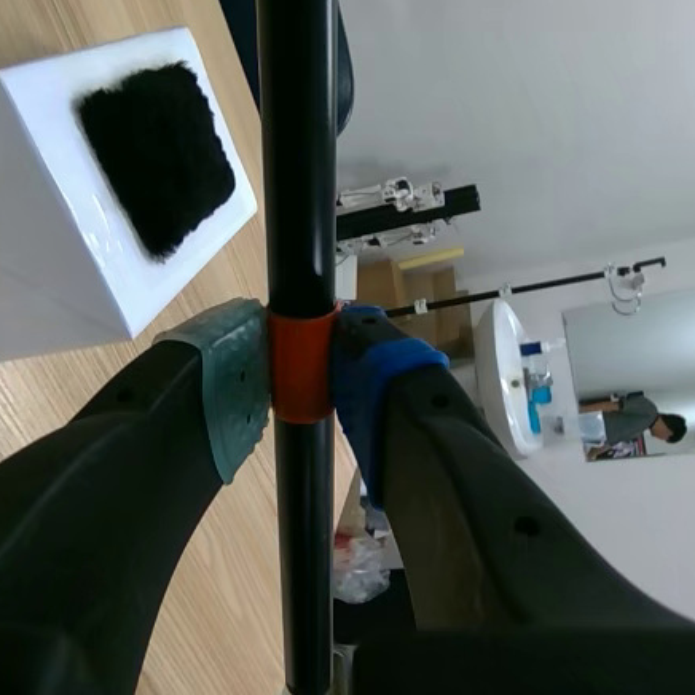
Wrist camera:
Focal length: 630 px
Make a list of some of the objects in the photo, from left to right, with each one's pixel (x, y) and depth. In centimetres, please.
- clear plastic bag: [359, 574], 208.4 cm
- cardboard box: [383, 282], 245.4 cm
- white sink: [499, 335], 217.2 cm

